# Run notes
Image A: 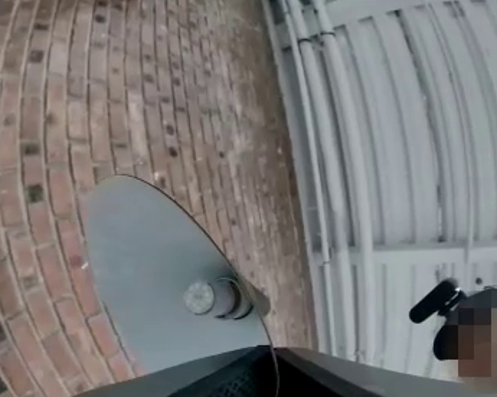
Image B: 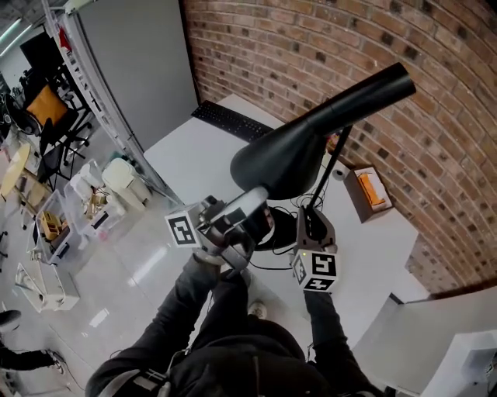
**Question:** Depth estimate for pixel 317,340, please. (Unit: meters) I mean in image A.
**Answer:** It's 1.48 metres away.

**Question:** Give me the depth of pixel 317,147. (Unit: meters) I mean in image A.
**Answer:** Depth: 1.37 metres.

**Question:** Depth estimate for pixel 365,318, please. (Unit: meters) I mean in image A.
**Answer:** Pixel 365,318 sits about 1.24 metres away.

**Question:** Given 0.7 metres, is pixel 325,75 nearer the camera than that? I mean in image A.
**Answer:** No

